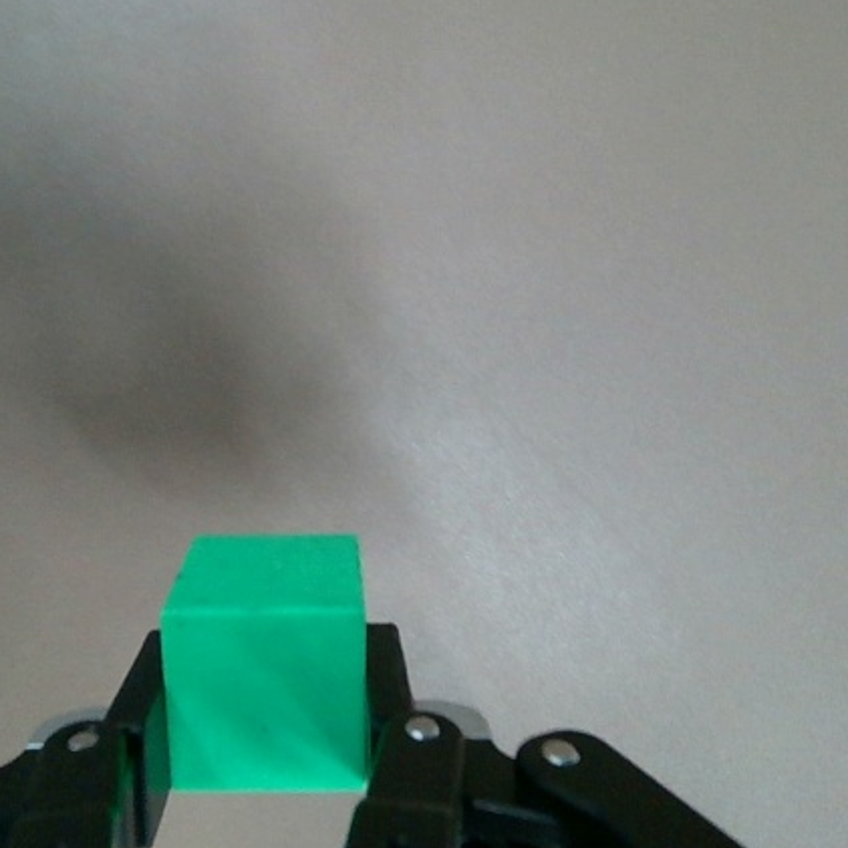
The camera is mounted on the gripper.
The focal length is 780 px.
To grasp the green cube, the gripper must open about 3 cm.
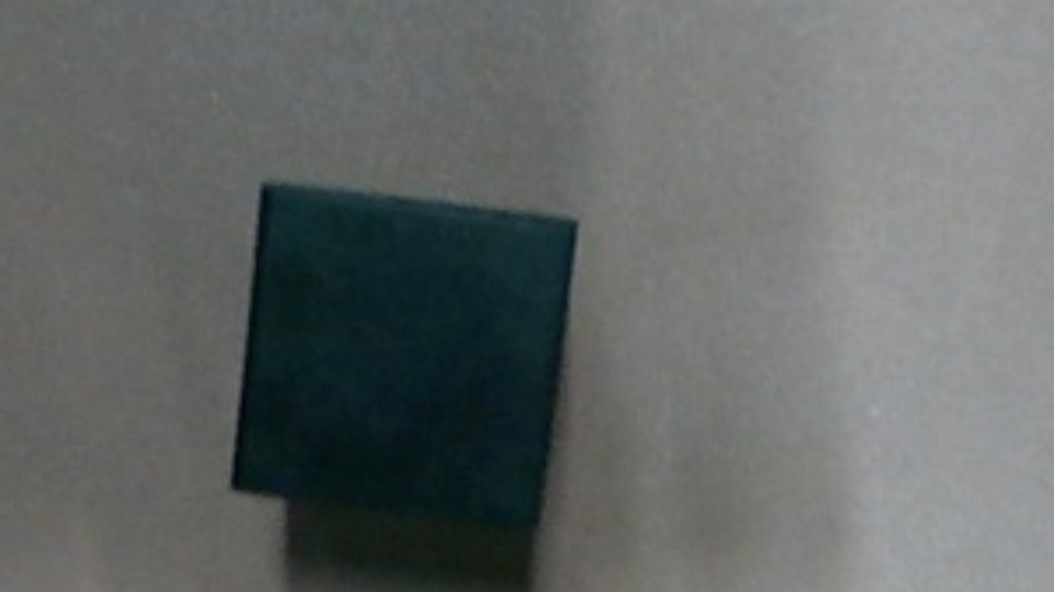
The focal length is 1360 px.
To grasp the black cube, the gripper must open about 3 cm.
